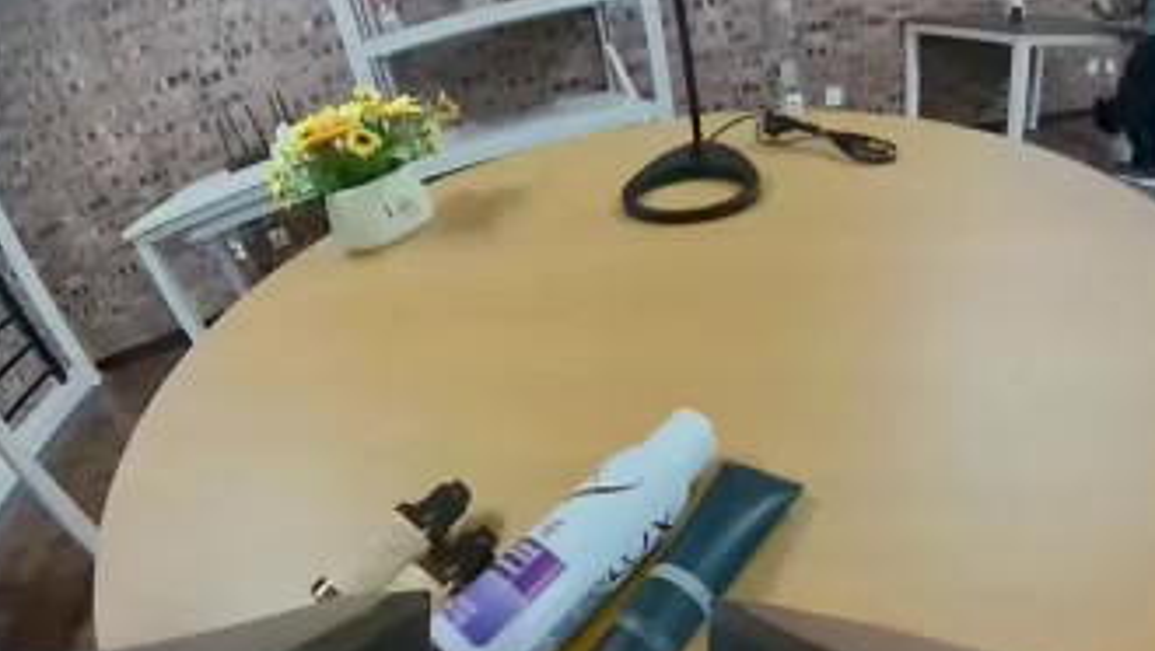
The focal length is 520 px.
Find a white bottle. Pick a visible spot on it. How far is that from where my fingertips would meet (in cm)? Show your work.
Where the fingertips would meet: pixel (544, 585), depth ~ 10.7 cm
White bottle: pixel (593, 547), depth ~ 18.6 cm
Ahead = object depth - fingertip depth = 18.6 - 10.7 = 7.9 cm
Right of the fingertips ~ 1.3 cm
Down from the fingertips ~ 2.4 cm
Straight-line distance = sqrt(ahead**2 + right**2 + down**2) = sqrt(7.9**2 + 1.3**2 + 2.4**2) = 8.4 cm
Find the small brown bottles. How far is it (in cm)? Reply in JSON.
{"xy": [407, 540], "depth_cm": 21.4}
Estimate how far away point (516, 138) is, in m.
1.797
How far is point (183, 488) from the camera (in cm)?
30.9
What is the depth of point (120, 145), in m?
1.960
